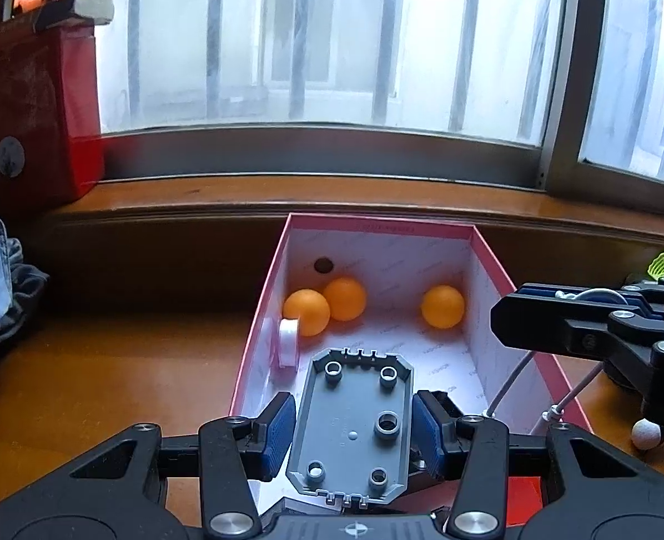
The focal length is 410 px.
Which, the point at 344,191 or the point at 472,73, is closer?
the point at 344,191

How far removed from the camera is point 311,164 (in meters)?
0.479

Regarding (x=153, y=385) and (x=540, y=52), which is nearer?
(x=153, y=385)

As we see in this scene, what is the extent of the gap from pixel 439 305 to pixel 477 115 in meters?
0.360

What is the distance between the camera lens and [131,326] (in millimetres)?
356

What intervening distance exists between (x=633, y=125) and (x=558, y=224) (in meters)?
0.408

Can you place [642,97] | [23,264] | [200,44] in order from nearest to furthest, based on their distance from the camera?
[23,264], [200,44], [642,97]

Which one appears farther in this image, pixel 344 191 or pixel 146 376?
pixel 344 191

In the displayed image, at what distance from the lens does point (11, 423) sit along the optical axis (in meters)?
0.240

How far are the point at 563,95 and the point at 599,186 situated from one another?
0.141 meters

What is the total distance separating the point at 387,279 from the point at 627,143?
577 mm

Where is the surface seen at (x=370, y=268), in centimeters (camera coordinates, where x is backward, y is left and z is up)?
(-37.6, -3.4, 0.2)

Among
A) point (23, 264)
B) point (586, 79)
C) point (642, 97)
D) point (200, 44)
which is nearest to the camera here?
point (23, 264)

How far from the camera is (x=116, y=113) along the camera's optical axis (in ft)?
1.719

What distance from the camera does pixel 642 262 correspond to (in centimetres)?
40.8

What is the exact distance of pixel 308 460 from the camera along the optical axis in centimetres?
13.4

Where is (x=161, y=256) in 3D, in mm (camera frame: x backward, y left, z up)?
(-372, 162, 14)

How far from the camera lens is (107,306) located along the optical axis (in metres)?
0.381

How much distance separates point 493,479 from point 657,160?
83.7cm

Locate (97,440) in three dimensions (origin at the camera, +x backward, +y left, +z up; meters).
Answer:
(-0.244, 0.170, -0.117)

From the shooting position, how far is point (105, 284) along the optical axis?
37.8 cm

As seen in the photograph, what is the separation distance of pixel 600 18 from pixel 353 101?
14.00 inches

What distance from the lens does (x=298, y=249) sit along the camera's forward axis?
0.367 meters
